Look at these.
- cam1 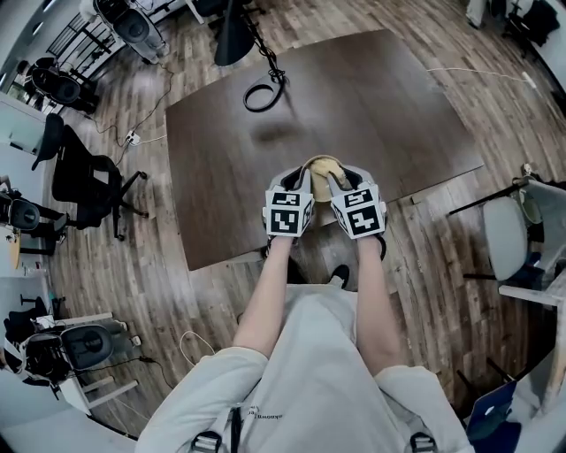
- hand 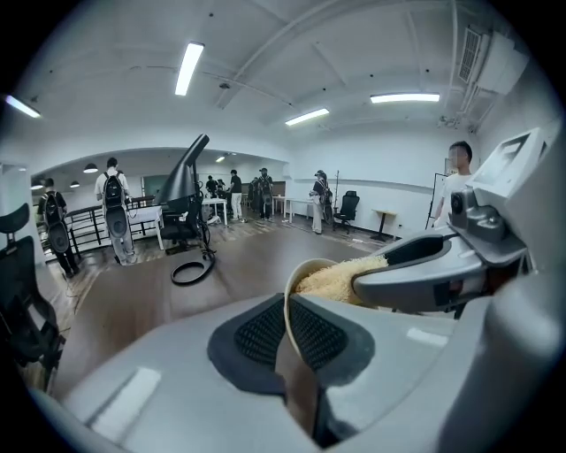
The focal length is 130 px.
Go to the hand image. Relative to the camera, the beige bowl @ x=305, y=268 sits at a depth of 0.14 m.
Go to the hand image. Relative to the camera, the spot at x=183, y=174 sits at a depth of 0.36 m.
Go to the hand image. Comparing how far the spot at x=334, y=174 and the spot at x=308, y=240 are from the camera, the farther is the spot at x=334, y=174.
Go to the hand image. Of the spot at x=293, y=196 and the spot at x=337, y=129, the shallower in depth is the spot at x=337, y=129.
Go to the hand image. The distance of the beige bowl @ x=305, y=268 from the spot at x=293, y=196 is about 5.04 m.
